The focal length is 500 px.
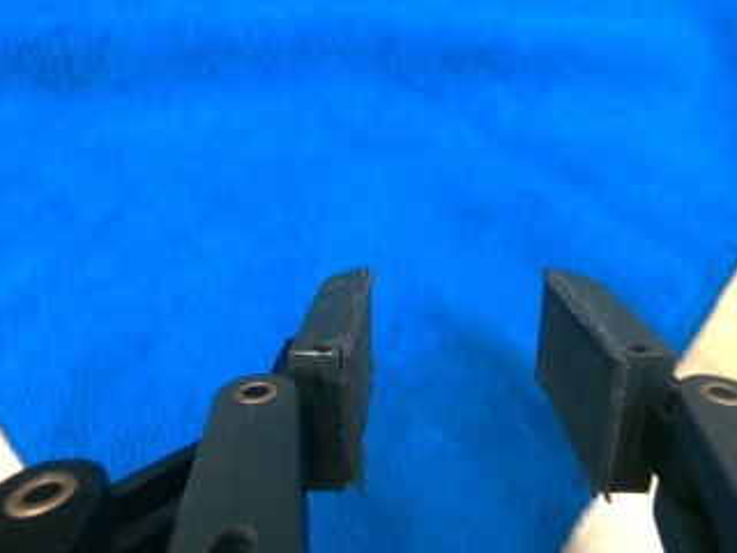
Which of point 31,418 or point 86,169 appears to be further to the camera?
point 86,169

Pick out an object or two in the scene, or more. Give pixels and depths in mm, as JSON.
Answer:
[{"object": "blue cloth", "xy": [388, 150], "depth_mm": 157}]

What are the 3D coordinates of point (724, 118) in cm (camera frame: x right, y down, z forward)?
(11.6, -5.1, 15.2)

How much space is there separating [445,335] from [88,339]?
3.67 inches

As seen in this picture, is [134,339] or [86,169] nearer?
[134,339]

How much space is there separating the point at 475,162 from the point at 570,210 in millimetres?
32

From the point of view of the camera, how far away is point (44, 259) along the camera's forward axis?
0.489 ft

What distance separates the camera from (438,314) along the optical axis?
5.16 inches

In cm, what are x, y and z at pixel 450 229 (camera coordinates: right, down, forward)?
(2.4, -1.4, 14.3)

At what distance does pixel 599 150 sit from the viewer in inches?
5.87

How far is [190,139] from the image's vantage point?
16.4 cm

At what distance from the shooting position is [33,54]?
18.1cm

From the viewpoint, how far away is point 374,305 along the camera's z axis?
0.441 ft

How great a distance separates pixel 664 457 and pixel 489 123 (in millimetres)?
120

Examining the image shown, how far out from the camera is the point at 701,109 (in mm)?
155

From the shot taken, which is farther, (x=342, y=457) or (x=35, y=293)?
(x=35, y=293)

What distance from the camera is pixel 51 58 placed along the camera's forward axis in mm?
180

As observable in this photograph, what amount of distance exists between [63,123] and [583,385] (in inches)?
6.94
